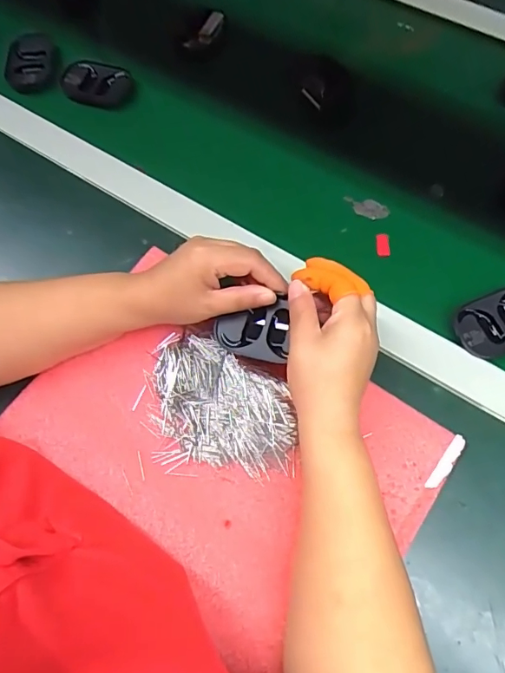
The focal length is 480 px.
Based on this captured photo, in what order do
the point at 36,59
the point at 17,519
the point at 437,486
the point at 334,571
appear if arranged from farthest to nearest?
the point at 36,59 > the point at 437,486 > the point at 334,571 > the point at 17,519

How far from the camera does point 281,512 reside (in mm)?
396

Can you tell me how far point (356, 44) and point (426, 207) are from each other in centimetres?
28.1

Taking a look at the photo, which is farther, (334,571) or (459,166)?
(459,166)

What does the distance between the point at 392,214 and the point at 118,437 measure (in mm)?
358

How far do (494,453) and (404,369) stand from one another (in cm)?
10.1

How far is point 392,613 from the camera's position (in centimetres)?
30.3

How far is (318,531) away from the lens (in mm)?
333

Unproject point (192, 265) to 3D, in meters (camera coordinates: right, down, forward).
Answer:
(-0.049, -0.057, 0.389)

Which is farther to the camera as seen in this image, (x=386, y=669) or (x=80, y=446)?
(x=80, y=446)

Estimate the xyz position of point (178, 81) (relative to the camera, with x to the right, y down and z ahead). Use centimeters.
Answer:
(-9.1, -31.1, 58.9)

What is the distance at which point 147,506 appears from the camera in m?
0.402

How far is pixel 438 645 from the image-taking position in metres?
0.370

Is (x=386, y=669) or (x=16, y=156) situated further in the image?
(x=16, y=156)

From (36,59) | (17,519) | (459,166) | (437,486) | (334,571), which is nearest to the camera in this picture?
(17,519)

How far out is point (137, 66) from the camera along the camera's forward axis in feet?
1.945

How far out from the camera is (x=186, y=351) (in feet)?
1.459

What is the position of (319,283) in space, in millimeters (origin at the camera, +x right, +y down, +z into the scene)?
(53, -42, 379)

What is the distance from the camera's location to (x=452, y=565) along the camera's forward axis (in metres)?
0.393

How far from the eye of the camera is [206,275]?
15.45 inches

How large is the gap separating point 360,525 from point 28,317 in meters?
0.311

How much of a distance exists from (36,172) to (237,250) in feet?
1.043

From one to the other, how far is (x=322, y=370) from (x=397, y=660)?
0.184 m
